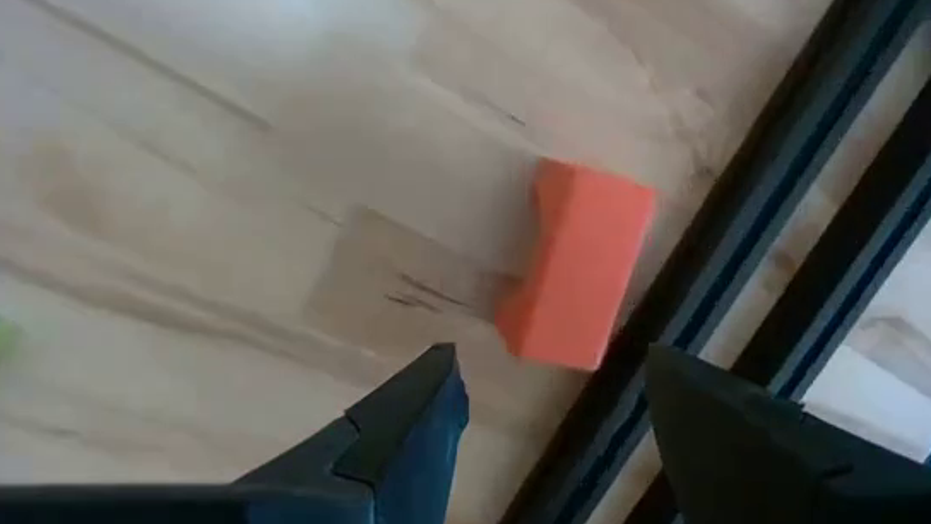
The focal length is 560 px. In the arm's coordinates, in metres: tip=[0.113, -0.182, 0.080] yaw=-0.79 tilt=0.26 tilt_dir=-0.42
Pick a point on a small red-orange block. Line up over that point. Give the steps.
Small red-orange block: at (574, 264)
Going straight down, the gripper lands at: (479, 259)
Offset right in the picture ≈ 0.024 m
Offset up in the picture ≈ 0.004 m
Picture right, in the arm's axes = (cos(yaw), sin(yaw)) = (cos(-0.79), sin(-0.79)) = (0.704, -0.710)
Picture up, in the arm's axes = (-sin(yaw), cos(yaw)) = (0.710, 0.704)
Move = offset right * picture right + offset up * picture up = 0.024 * (0.704, -0.710) + 0.004 * (0.710, 0.704) = (0.020, -0.014) m
New position = tip + move = (0.113, -0.182) + (0.020, -0.014) = (0.133, -0.196) m
Distance to move = sqrt(0.020^2 + (-0.014)^2) = 0.024 m
Lined up already (within 0.02 m)? 0.024 >= 0.02, so no
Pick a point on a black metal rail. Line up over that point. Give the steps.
Black metal rail: at (714, 267)
Going straight down, the gripper lands at: (479, 259)
Offset right in the picture ≈ 0.082 m
Offset up in the picture ≈ -0.004 m
Picture right, in the arm's axes = (cos(yaw), sin(yaw)) = (cos(-0.79), sin(-0.79)) = (0.704, -0.710)
Picture up, in the arm's axes = (-sin(yaw), cos(yaw)) = (0.710, 0.704)
Move = offset right * picture right + offset up * picture up = 0.082 * (0.704, -0.710) + (-0.004) * (0.710, 0.704) = (0.055, -0.061) m
New position = tip + move = (0.113, -0.182) + (0.055, -0.061) = (0.168, -0.243) m
Distance to move = sqrt(0.055^2 + (-0.061)^2) = 0.082 m
Lined up already (within 0.02 m)? 0.082 >= 0.02, so no
